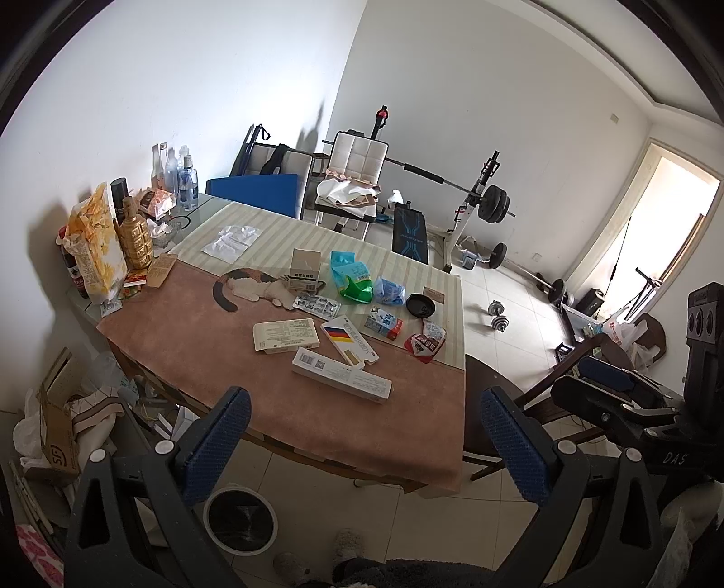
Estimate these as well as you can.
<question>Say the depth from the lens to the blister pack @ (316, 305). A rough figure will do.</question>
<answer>0.70 meters</answer>
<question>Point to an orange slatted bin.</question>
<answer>I don't see the orange slatted bin anywhere in the frame.</answer>
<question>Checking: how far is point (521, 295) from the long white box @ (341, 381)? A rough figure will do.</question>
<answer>2.58 meters</answer>
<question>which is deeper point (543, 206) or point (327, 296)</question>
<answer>point (543, 206)</answer>
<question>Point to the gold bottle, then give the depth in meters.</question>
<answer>(135, 237), 0.52 meters</answer>
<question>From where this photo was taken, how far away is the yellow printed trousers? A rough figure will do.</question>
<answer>I can't see the yellow printed trousers here.</answer>
